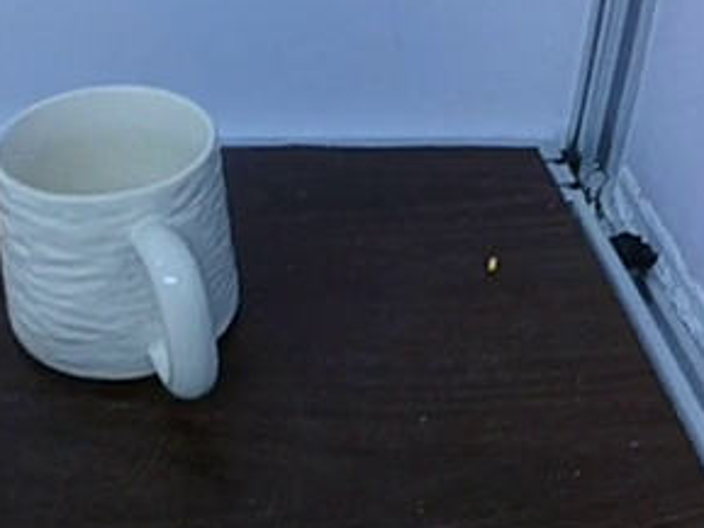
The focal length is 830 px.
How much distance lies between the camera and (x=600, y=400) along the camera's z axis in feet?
1.082

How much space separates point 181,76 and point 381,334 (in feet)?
0.739

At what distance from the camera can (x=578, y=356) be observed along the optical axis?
350mm

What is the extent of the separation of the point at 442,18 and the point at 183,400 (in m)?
0.285

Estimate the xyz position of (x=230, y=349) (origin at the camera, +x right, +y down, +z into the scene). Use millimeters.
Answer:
(-51, 36, 344)

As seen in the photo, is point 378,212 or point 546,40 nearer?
point 378,212

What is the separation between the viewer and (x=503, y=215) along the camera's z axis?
1.435 ft

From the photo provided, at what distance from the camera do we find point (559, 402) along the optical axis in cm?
32.7

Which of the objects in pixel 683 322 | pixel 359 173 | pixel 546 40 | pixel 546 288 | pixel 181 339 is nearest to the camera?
pixel 181 339

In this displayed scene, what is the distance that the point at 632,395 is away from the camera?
1.089ft

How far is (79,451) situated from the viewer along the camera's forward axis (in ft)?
0.964

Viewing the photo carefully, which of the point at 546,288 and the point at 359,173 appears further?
the point at 359,173

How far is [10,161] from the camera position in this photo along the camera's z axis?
0.306 meters

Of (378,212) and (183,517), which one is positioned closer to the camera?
(183,517)

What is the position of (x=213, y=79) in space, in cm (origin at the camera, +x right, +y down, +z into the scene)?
(-8.5, -11.1, 49.0)

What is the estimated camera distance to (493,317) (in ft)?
1.217

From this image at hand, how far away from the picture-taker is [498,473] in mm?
297

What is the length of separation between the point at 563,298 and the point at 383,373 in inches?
4.01

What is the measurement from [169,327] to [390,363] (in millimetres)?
105

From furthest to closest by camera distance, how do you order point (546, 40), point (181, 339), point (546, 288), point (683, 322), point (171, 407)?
1. point (546, 40)
2. point (683, 322)
3. point (546, 288)
4. point (171, 407)
5. point (181, 339)

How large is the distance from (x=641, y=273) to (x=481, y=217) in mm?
112

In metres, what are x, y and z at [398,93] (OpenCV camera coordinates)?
(0.029, -0.106, 0.508)

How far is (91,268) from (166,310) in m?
0.040
